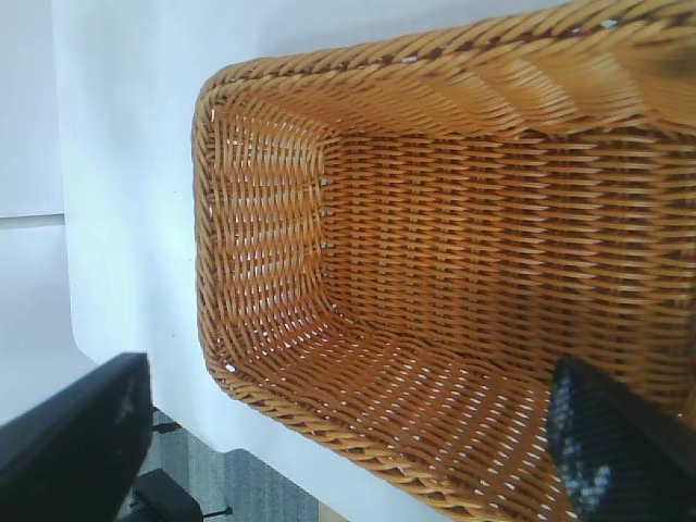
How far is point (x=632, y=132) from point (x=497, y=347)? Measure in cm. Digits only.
12.1
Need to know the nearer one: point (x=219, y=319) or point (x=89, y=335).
point (x=219, y=319)
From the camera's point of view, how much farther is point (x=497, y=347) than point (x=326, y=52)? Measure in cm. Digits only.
4.1
